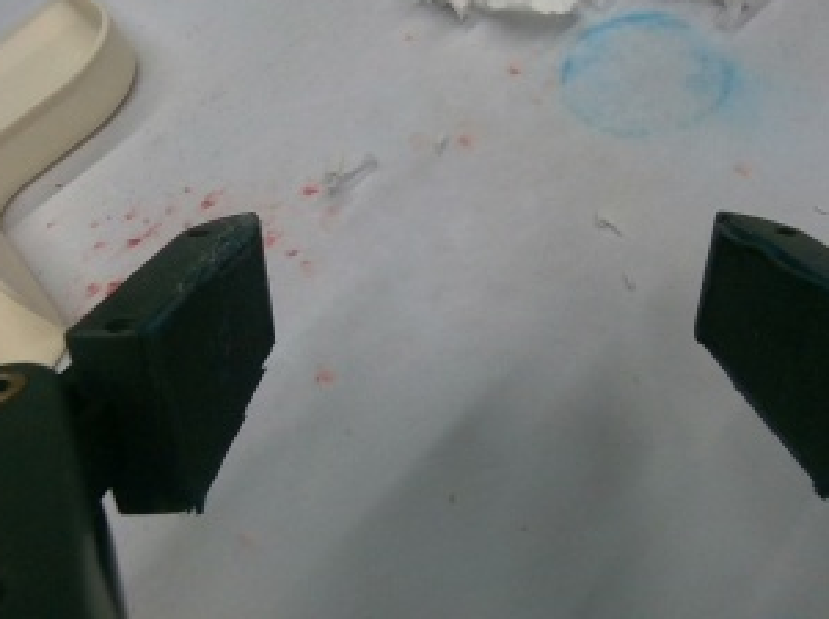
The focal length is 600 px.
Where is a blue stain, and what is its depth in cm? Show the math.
Position in the image: (645, 78)
Edge pixels: (563, 89), (729, 58)
Apparent size = √((729 - 563)² + (89 - 58)²) = 169 px
Actual size ≈ 4.4 cm
Depth = focal length · actual size / apparent size = 600 · 4.4 / 169 = 15.6 cm
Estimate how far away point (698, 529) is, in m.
0.11
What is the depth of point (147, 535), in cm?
12.7
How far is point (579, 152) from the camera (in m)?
0.15
